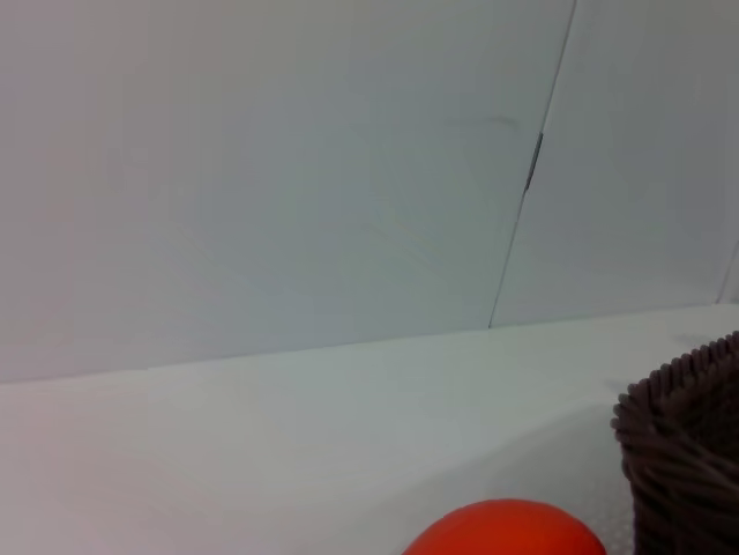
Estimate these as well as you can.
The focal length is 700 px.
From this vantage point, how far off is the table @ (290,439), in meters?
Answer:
Close to 0.412m.
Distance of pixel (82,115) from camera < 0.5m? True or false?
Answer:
True
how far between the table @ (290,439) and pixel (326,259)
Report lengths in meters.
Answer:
Roughly 0.135m in a straight line.
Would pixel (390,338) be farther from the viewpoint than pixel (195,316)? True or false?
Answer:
True
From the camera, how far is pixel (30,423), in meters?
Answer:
Close to 0.383m.
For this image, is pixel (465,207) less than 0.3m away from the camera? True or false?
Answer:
False
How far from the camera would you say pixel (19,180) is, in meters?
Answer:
It's about 0.370m away.
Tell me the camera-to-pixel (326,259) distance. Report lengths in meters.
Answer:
I'd estimate 0.492m.
